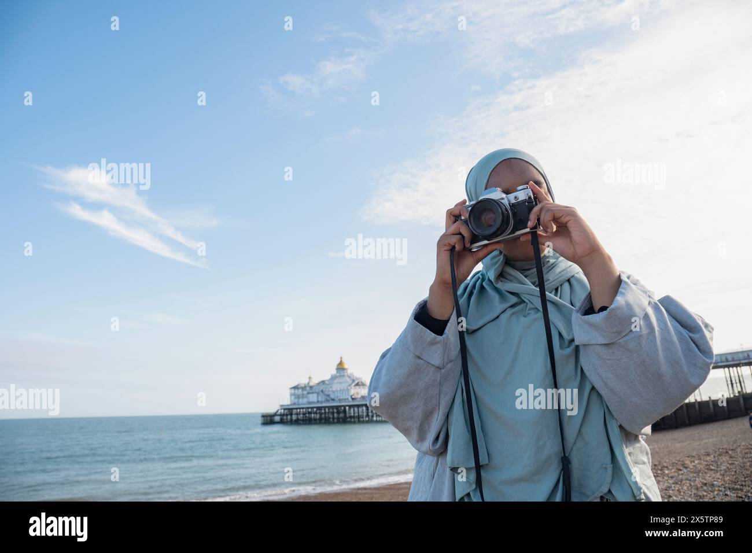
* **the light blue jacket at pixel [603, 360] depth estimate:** 1.43 metres
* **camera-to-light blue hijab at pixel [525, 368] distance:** 1.50 metres
